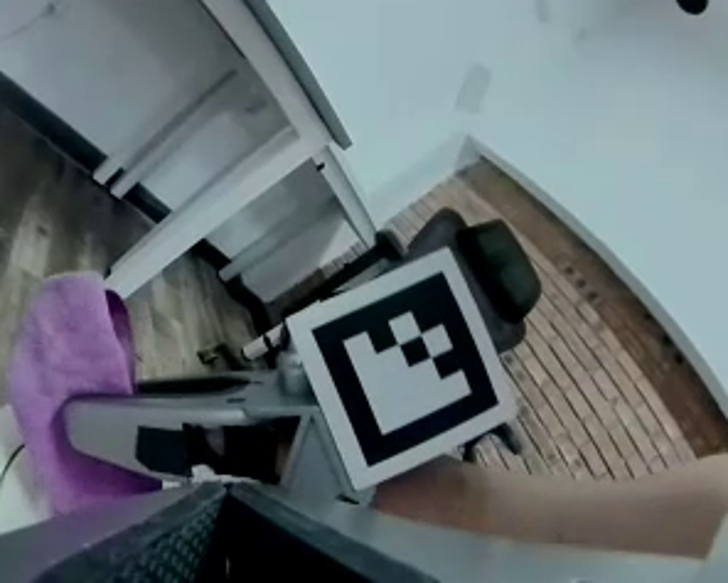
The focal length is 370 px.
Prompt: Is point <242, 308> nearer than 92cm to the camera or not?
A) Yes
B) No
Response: B

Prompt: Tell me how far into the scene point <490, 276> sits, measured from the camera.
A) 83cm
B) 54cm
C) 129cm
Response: C

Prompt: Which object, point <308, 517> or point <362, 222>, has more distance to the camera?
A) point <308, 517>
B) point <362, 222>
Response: B

